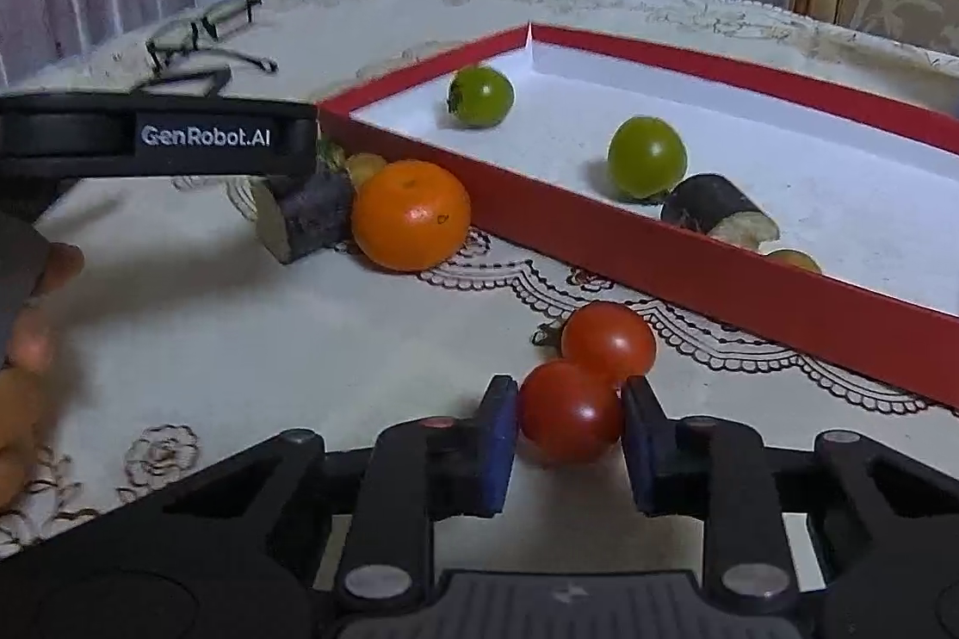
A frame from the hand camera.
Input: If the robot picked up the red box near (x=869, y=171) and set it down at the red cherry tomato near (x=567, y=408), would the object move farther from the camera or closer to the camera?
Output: Closer.
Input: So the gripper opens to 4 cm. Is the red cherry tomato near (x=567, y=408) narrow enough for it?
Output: Yep.
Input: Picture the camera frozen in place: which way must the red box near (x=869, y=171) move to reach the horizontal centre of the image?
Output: Left.
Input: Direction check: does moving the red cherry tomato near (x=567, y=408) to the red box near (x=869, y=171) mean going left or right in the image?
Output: Right.
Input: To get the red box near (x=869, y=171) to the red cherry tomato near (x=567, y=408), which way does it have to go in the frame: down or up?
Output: Down.
